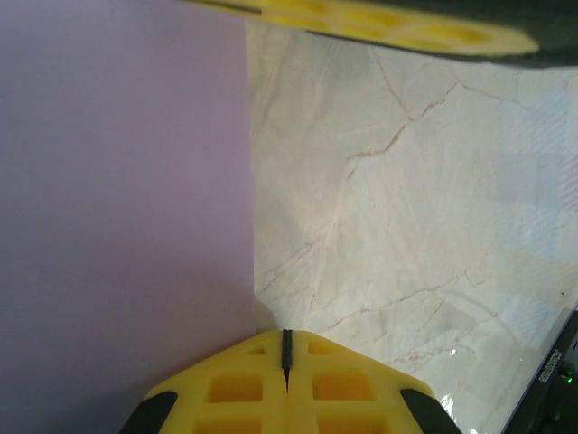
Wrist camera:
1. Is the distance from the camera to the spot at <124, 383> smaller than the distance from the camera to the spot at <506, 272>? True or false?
True
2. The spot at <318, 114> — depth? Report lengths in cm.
9.1 cm
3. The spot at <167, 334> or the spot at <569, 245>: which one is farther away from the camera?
The spot at <569, 245>
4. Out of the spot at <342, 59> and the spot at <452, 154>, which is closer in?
The spot at <342, 59>
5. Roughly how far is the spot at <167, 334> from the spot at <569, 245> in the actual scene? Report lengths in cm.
35.5 cm
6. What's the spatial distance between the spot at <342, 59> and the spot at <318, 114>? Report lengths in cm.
1.7 cm
